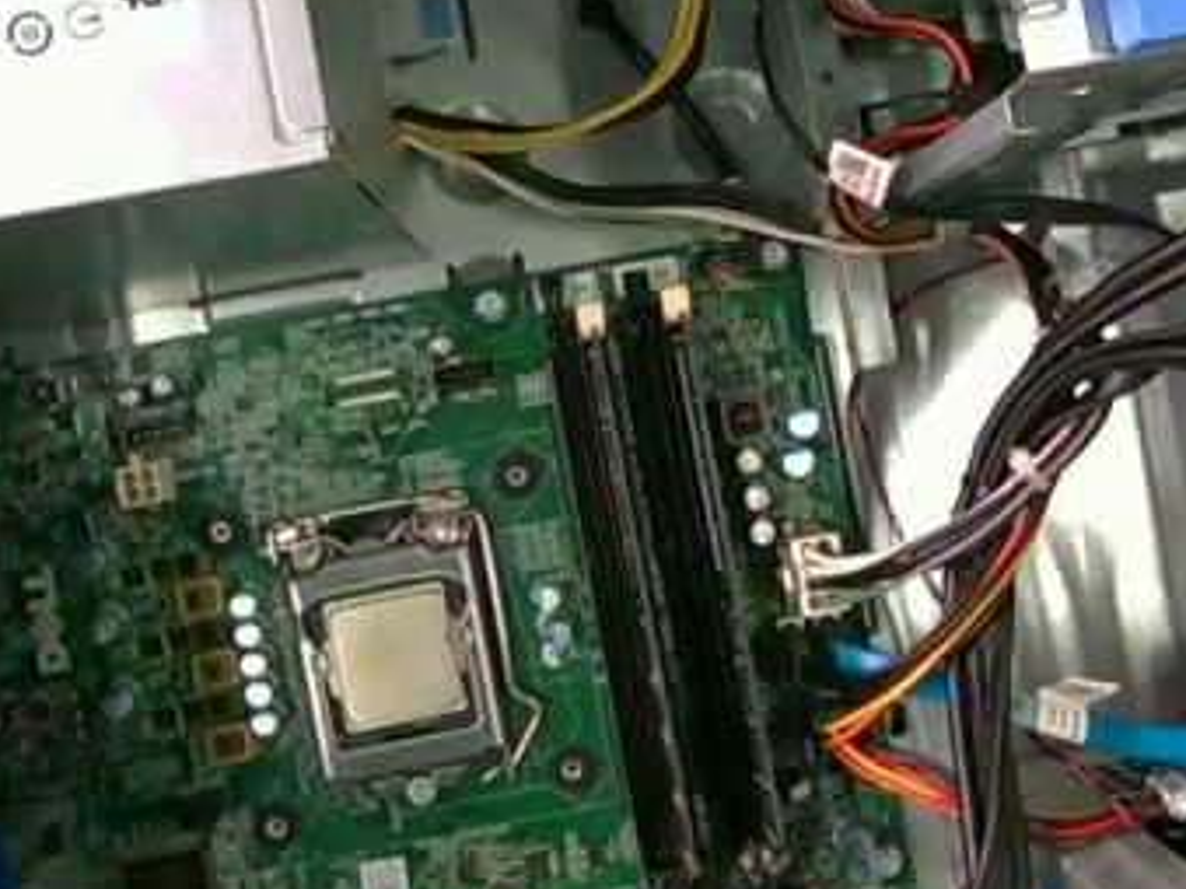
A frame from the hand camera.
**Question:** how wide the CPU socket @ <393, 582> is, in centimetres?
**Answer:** 5 centimetres.

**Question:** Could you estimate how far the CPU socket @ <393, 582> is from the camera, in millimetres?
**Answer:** 344 millimetres.

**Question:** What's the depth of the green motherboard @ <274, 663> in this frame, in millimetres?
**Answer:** 346 millimetres.

